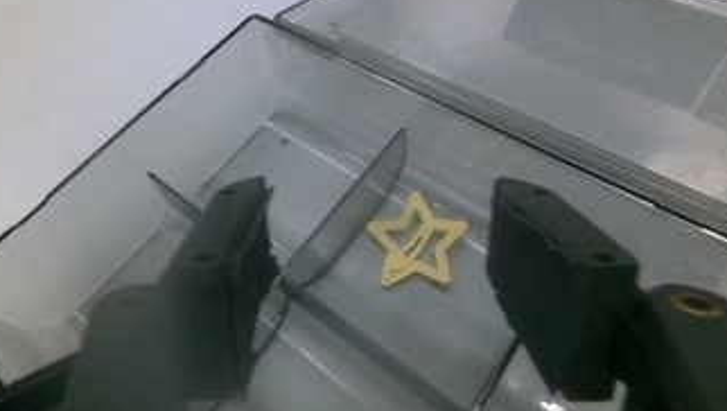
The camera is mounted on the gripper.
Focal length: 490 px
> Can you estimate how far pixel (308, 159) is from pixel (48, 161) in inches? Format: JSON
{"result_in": 4.4}
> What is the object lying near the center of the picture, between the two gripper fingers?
A yellow star-shaped clip.
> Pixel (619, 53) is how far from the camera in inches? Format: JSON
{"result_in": 7.4}
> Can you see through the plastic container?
Yes, it's see-through.
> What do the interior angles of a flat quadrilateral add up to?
The interior angles of a quadrilateral add up to 360 degrees.
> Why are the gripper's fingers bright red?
They aren't red; they're black or dark grey.
